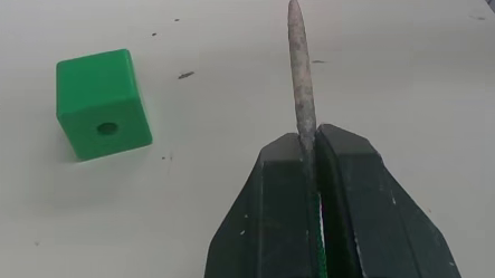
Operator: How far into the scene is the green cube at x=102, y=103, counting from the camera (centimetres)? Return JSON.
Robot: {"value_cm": 15.5}
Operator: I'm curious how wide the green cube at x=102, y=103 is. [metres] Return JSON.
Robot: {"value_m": 0.029}
